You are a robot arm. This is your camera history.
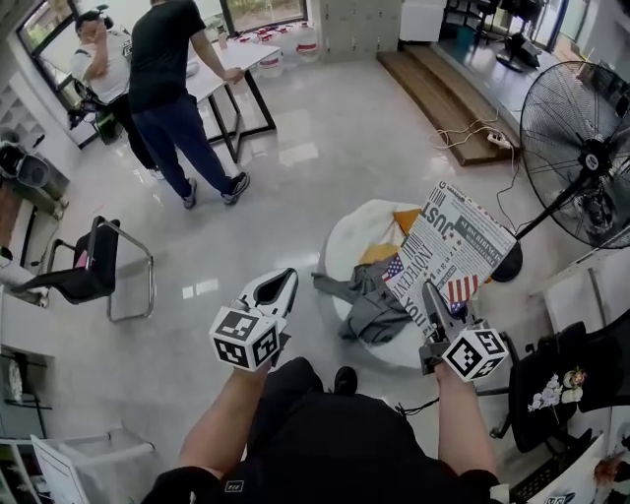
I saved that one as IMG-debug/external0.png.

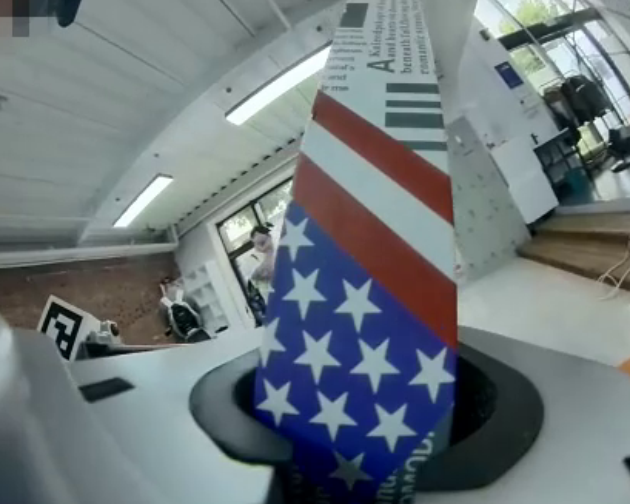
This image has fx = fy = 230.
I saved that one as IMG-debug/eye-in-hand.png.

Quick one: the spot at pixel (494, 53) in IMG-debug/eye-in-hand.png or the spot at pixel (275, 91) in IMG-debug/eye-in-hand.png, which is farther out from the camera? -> Farther: the spot at pixel (494, 53) in IMG-debug/eye-in-hand.png
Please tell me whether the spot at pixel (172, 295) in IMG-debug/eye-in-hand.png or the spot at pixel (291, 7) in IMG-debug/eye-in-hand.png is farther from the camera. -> I'd go with the spot at pixel (172, 295) in IMG-debug/eye-in-hand.png.
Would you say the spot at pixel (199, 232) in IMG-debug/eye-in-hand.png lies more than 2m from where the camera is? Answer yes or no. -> Yes
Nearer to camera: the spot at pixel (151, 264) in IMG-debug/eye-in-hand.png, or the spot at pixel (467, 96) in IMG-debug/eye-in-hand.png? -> the spot at pixel (467, 96) in IMG-debug/eye-in-hand.png
